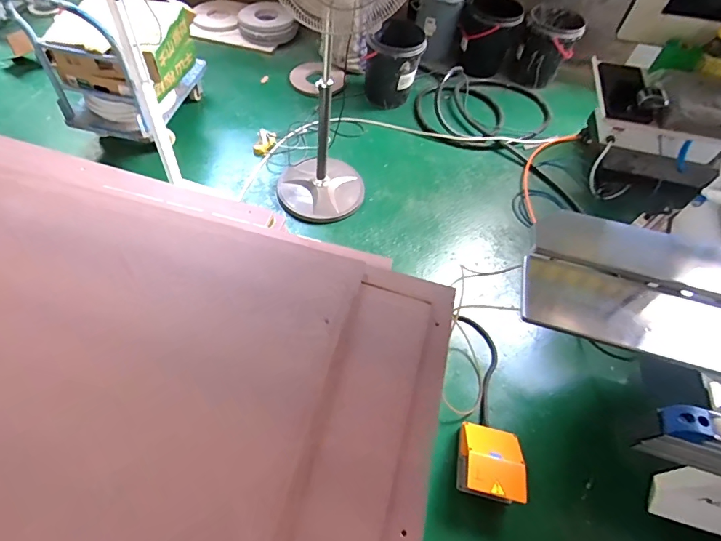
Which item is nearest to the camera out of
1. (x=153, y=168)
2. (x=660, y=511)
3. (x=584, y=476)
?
(x=660, y=511)

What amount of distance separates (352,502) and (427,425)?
157 mm

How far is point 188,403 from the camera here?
587mm

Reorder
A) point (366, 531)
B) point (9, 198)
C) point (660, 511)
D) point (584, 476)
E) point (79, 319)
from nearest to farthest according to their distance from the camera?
point (366, 531) < point (79, 319) < point (9, 198) < point (660, 511) < point (584, 476)

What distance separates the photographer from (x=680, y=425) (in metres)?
0.66

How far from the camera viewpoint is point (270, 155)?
238.3cm

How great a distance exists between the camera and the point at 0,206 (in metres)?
0.73

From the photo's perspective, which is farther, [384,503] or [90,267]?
[90,267]

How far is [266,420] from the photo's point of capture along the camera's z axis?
1.936 ft

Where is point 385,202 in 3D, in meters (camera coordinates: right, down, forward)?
(0.128, -0.372, 2.317)

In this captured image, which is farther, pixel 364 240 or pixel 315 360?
pixel 364 240

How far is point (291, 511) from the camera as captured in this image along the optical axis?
53.4 cm

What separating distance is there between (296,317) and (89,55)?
74.65 inches

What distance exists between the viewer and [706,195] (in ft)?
6.69

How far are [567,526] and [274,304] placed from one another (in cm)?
129.4

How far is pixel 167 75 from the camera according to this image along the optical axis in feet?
6.65

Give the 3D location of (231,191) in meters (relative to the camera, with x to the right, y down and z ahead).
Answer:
(-0.694, -0.420, 2.180)

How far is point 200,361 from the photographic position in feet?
2.03

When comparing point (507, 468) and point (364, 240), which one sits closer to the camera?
point (507, 468)

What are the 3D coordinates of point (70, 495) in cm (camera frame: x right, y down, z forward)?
(-36.4, 28.2, 49.3)

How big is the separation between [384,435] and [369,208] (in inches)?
68.31

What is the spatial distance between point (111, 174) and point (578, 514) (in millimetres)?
1904

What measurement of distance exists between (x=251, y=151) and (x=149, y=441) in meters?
2.09
